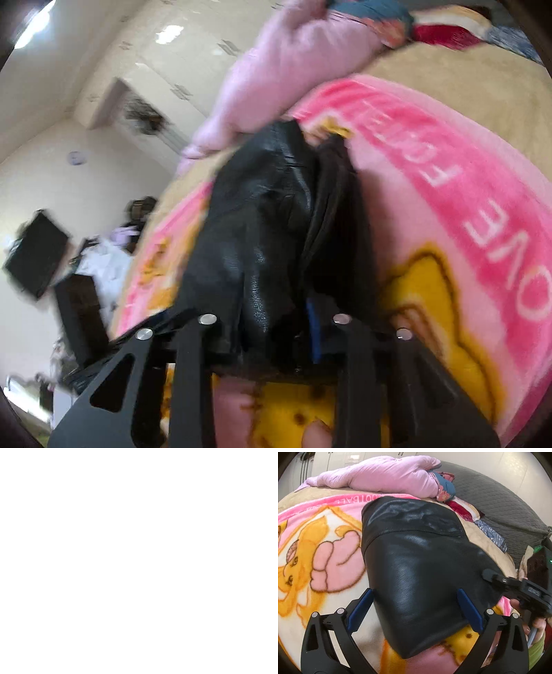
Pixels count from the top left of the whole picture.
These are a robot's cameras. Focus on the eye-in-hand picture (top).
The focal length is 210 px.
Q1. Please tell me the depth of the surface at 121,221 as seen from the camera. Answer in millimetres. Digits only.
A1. 2126

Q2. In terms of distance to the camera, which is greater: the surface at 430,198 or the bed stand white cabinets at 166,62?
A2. bed stand white cabinets at 166,62

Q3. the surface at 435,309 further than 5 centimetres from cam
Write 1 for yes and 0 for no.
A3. 1

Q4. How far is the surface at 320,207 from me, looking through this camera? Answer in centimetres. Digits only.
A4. 13.2

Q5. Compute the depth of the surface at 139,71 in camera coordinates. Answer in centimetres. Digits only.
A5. 172.3

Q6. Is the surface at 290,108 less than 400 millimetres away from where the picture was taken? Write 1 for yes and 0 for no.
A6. 0

